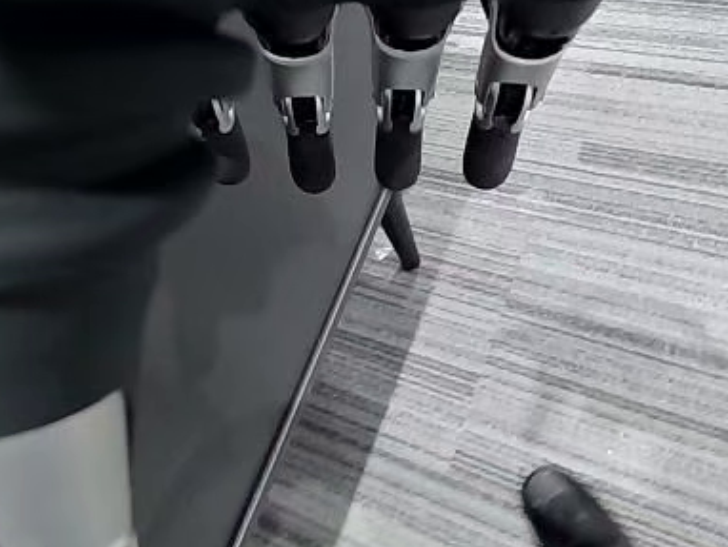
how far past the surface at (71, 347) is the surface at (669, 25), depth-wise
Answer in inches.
28.3
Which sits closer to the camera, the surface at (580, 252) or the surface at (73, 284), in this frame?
surface at (73, 284)
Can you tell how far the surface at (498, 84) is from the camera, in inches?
5.7
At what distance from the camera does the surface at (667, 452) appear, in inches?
22.7
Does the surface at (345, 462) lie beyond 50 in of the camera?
no
